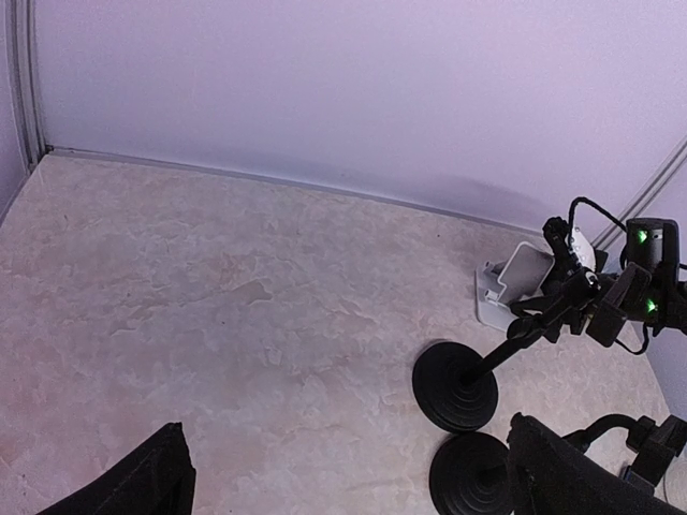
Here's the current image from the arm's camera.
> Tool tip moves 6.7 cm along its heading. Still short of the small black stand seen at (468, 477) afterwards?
yes
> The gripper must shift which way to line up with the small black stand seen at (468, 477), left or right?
The small black stand seen at (468, 477)? right.
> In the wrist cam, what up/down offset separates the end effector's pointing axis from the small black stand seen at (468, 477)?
Around 25.3 cm down, I think.
